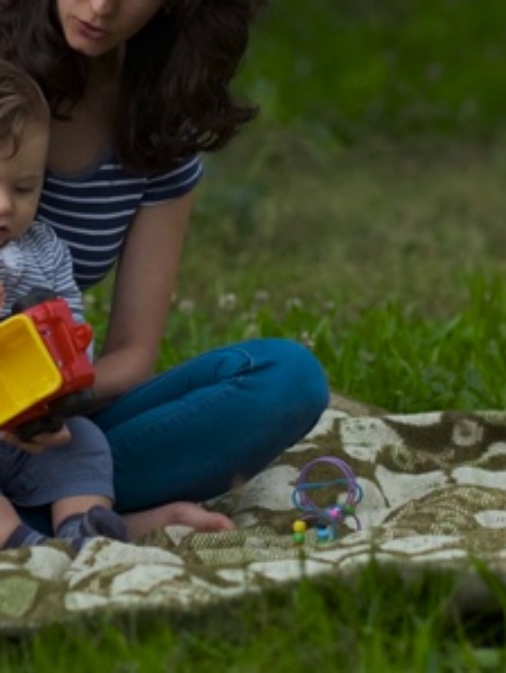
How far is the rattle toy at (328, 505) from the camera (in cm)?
786.2
